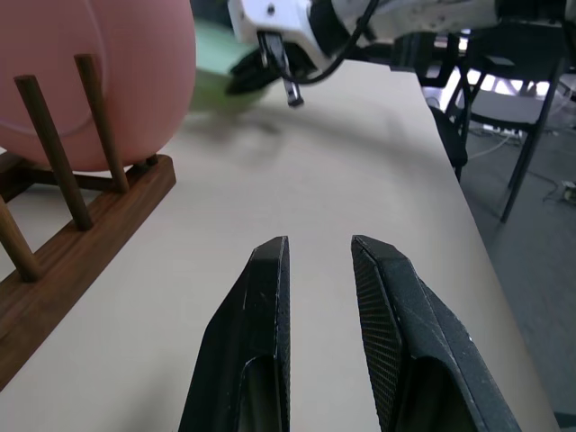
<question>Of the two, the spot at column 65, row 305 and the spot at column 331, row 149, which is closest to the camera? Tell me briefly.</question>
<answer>The spot at column 65, row 305, I think.</answer>
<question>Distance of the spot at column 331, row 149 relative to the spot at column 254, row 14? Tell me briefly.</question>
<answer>About 127 mm.</answer>
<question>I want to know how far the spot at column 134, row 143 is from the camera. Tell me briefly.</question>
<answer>217 mm.</answer>
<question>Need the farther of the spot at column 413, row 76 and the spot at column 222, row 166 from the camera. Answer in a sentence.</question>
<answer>The spot at column 413, row 76 is farther.</answer>
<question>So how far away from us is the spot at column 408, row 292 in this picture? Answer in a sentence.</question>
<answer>The spot at column 408, row 292 sits about 69 mm away.</answer>
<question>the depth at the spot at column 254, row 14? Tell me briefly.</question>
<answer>Depth: 279 mm.</answer>
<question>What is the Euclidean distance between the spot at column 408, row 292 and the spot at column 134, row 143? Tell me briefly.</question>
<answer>roughly 199 mm</answer>
